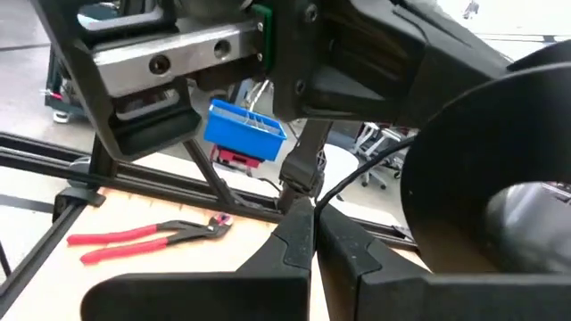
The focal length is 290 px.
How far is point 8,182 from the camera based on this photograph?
55.33 inches

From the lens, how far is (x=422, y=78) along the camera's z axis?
0.08 m

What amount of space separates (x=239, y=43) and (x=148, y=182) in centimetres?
50.8

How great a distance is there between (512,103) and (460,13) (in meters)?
5.29

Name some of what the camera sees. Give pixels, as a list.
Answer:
- thin black cord (354, 173)
- strand (335, 193)

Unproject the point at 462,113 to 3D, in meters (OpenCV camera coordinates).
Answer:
(0.045, -0.012, 0.073)

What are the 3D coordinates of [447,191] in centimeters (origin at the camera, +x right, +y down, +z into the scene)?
(4.2, 0.8, 7.6)

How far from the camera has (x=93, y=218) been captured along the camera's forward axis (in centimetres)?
42.3

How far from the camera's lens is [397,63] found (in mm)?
87

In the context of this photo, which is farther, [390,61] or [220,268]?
[220,268]

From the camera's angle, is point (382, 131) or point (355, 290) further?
point (382, 131)

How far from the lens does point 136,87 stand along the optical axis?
0.08 m

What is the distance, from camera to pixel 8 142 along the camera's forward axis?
1.568 ft

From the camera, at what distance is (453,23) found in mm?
90

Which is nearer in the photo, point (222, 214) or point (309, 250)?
point (309, 250)

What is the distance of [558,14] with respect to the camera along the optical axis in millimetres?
3445

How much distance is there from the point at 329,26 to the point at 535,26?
5.01 meters
